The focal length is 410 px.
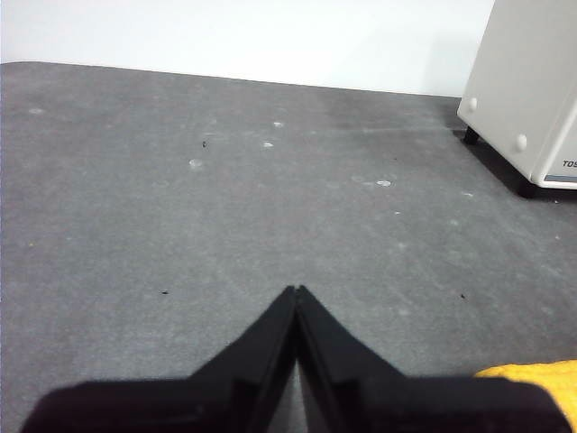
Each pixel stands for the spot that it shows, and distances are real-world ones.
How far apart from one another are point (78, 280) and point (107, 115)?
30.9 cm

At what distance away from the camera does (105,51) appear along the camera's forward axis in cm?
67.9

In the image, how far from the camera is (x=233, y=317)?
27.0 centimetres

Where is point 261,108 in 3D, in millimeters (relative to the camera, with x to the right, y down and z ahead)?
(-51, -161, 607)

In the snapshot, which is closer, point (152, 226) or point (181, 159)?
point (152, 226)

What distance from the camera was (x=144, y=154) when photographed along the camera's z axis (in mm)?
445

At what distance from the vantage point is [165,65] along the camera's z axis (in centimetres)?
70.0

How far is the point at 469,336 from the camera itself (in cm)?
28.0

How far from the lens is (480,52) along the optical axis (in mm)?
529

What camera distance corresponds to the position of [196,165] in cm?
43.9

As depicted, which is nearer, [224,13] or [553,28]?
[553,28]

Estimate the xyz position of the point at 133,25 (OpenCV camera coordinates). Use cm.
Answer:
(-25.9, -30.7, 66.1)

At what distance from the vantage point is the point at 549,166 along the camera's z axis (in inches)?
16.25

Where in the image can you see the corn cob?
[531, 379]

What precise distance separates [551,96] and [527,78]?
4.6 cm

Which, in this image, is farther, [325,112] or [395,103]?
[395,103]

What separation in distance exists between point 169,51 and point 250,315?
567 millimetres

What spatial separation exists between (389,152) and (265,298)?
309 mm
